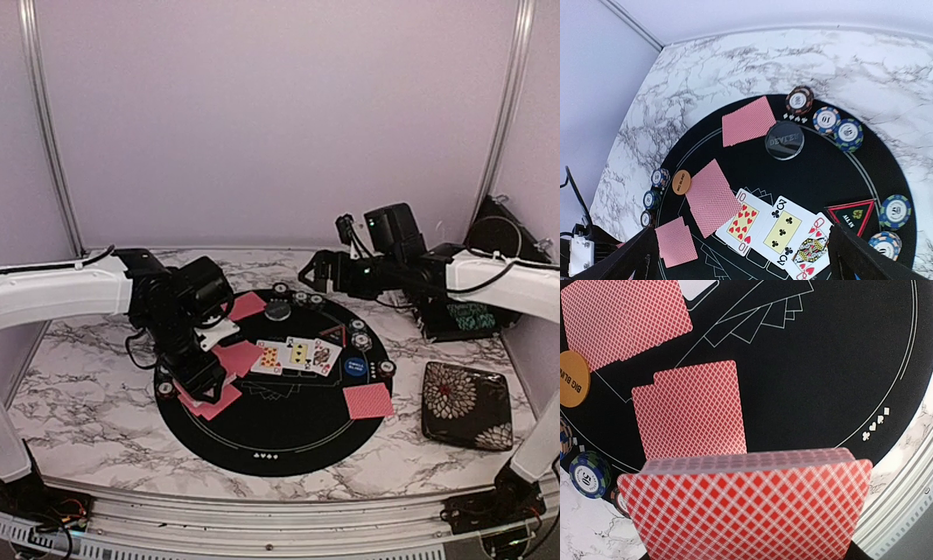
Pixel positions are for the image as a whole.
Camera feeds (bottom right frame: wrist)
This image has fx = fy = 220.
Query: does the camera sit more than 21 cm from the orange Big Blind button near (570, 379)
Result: No.
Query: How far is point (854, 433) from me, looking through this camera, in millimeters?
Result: 178 mm.
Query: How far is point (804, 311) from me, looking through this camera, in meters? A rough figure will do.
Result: 0.15 m.
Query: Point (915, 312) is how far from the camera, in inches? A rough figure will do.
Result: 6 in.
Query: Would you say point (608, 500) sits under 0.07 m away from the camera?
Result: No.
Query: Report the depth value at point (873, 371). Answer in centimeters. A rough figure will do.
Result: 17 cm.
